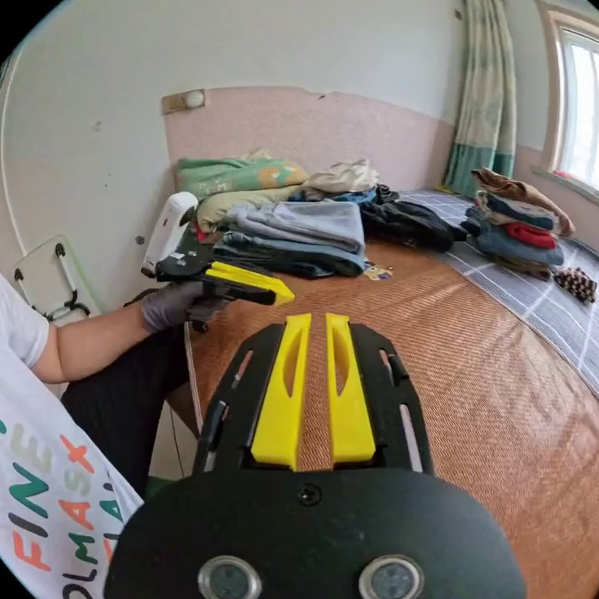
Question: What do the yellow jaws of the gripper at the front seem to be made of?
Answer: Plastic

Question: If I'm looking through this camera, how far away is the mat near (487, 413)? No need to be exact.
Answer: 31 cm

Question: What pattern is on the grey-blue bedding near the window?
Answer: It has a grid of pale lines.

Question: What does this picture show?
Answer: A gripper with yellow jaws points toward a bed with piles of folded clothes, while a person at the left holds another similar gripper.

